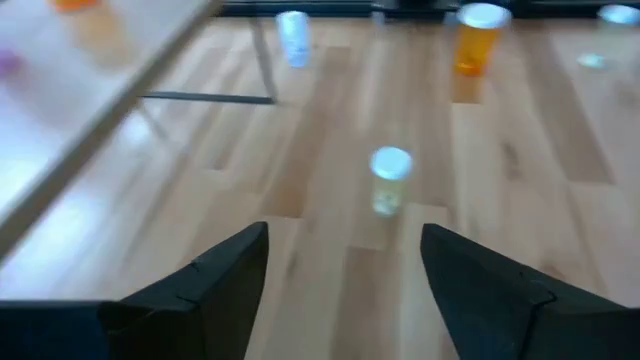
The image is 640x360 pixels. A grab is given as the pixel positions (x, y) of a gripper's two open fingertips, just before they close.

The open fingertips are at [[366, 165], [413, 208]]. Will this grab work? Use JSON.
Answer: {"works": true}

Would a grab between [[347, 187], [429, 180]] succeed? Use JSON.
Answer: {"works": true}

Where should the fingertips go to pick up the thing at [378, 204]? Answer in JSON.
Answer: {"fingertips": [[358, 182], [419, 188]]}

